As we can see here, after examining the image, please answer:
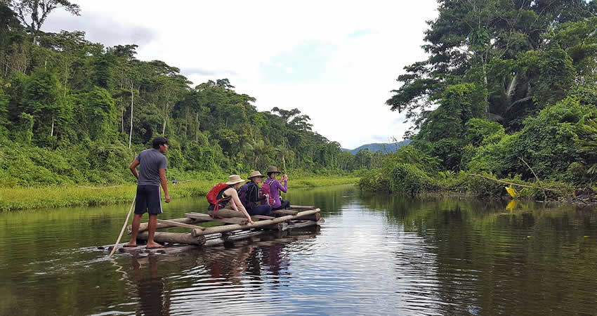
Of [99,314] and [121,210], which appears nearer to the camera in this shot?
[99,314]

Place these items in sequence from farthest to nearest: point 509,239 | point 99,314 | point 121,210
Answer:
point 121,210 > point 509,239 > point 99,314

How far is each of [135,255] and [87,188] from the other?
60.3ft

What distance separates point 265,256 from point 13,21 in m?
41.1

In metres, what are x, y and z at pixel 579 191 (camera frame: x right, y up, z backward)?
(11.24, -1.34, -16.56)

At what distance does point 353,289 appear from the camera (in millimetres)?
5230

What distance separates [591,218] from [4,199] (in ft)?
71.2

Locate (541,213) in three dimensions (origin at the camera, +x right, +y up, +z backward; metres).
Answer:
(8.10, -1.83, -13.75)

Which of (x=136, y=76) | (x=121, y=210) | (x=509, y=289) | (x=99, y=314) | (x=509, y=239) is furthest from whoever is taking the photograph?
(x=136, y=76)

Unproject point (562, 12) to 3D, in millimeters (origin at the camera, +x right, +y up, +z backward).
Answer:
(23808, 13093, -37312)

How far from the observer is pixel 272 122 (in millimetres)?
69750

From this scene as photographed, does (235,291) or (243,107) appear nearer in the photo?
(235,291)

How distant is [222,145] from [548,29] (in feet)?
129

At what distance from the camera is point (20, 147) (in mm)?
28406

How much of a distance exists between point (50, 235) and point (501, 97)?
34.0 metres

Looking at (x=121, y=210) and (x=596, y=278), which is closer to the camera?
(x=596, y=278)

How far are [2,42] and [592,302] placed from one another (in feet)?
141

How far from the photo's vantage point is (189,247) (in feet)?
26.1

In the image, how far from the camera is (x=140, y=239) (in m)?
8.25

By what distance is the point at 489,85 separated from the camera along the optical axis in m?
33.2

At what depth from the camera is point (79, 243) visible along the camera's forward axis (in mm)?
8898

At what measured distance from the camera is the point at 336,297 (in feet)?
16.1

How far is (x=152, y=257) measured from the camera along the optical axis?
23.7 ft
